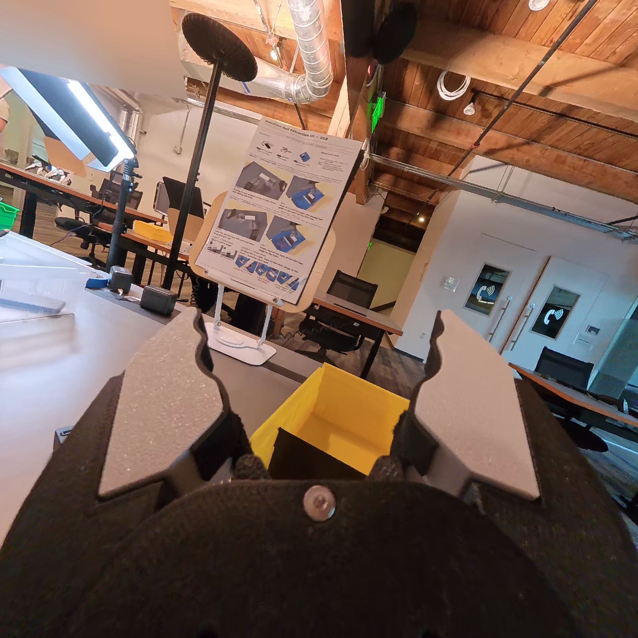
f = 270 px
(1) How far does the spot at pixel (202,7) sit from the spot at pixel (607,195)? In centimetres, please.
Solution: 576.8 cm.
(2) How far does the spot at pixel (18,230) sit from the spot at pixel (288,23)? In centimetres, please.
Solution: 375.2 cm.
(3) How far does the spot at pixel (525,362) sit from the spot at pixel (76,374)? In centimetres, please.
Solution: 564.5 cm.
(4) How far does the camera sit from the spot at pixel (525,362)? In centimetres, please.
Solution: 449.4 cm.
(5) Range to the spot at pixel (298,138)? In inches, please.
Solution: 27.1 in.
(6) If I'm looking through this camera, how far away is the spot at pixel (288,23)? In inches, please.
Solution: 105.1 in.
